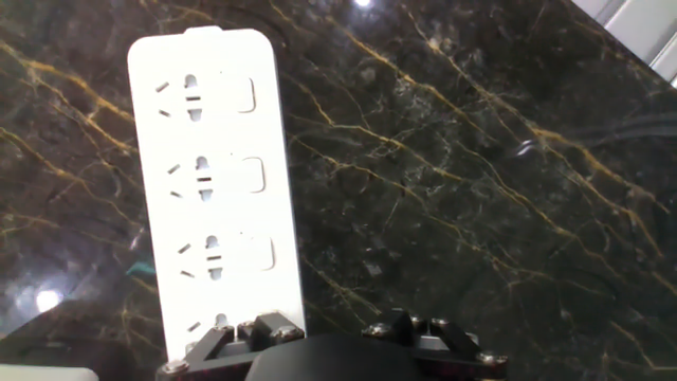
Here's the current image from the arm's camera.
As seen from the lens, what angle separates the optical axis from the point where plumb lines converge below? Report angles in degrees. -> 6
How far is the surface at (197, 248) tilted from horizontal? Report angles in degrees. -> 1
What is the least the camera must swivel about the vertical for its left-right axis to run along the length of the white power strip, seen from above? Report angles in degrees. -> 84
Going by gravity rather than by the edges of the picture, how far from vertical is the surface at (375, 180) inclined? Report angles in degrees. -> 90
